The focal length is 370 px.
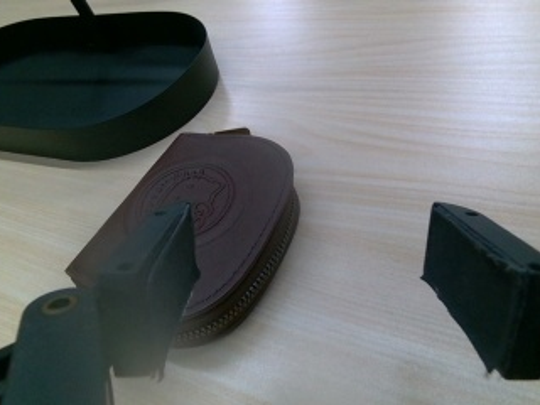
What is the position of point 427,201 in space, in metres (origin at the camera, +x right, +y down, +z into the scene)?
(0.079, 0.000, 0.181)

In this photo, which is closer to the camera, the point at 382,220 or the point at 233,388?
the point at 233,388

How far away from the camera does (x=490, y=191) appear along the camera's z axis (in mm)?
177

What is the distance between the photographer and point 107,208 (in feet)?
0.734

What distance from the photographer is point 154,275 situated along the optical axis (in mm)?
73

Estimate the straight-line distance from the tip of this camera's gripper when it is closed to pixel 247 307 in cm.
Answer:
6.3

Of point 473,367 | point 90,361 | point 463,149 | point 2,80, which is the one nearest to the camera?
point 90,361

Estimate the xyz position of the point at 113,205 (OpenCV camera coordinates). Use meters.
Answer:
(-0.094, 0.001, 0.224)

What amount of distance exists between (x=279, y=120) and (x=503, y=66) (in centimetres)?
14.9

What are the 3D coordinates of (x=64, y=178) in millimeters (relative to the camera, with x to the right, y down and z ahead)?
(-138, -17, 250)

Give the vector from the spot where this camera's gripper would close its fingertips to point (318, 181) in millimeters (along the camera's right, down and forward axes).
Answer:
(16, -18, 92)

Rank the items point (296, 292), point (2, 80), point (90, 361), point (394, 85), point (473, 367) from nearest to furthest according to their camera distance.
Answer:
point (90, 361) < point (473, 367) < point (296, 292) < point (394, 85) < point (2, 80)

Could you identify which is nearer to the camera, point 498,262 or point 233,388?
point 498,262

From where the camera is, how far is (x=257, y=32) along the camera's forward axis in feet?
1.070

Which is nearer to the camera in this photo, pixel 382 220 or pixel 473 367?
pixel 473 367

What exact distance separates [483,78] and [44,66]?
1.280 feet

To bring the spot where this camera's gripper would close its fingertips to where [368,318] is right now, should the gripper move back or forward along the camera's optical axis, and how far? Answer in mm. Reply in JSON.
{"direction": "forward", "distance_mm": 39}

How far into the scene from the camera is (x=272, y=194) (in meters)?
0.169

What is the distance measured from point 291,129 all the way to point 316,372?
146mm

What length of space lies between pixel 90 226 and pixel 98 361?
0.183m

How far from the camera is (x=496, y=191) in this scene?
0.176 metres

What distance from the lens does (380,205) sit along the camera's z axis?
0.185 m

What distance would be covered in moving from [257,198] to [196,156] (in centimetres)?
4.9

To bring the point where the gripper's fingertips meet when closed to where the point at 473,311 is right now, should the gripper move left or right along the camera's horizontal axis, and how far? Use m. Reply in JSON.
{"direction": "right", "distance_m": 0.033}

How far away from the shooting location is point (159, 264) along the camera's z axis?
76mm

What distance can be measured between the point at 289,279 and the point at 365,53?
190 mm

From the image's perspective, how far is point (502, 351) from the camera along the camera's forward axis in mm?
70
